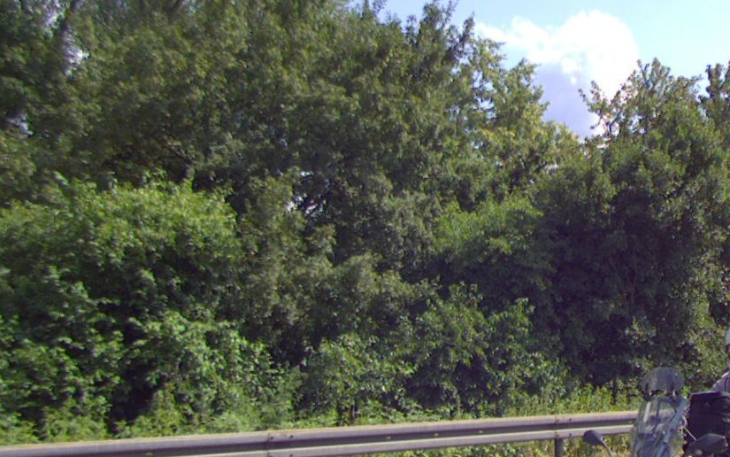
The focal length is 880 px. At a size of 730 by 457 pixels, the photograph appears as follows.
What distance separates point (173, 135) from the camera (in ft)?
63.5

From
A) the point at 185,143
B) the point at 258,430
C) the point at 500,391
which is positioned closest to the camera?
the point at 258,430

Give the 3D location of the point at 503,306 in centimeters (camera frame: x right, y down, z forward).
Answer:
(255, 137, 1604)

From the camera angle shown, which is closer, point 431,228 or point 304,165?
point 304,165

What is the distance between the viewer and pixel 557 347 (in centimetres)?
1555

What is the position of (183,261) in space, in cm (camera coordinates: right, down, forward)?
(-262, 50, 1365)

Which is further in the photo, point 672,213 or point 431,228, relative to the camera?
point 431,228

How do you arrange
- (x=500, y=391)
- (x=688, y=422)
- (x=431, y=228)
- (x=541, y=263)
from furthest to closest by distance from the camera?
(x=431, y=228) → (x=541, y=263) → (x=500, y=391) → (x=688, y=422)

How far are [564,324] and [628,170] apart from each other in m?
3.27

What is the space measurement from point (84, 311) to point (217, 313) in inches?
88.6

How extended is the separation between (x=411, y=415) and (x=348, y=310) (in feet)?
9.33

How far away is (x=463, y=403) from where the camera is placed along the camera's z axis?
1473 cm

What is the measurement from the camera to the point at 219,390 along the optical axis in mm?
13187

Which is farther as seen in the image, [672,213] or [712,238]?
[712,238]

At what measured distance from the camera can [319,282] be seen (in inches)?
582

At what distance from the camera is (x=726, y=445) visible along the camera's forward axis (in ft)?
13.5

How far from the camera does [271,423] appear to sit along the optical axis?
1128 centimetres

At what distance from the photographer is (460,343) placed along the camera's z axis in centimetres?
1458

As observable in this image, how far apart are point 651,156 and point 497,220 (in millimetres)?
3206

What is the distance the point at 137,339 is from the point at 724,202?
457 inches

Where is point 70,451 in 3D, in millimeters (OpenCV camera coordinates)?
(-2640, 1960, 8358)

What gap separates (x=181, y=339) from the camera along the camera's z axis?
12.6m

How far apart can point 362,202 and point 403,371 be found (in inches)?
180
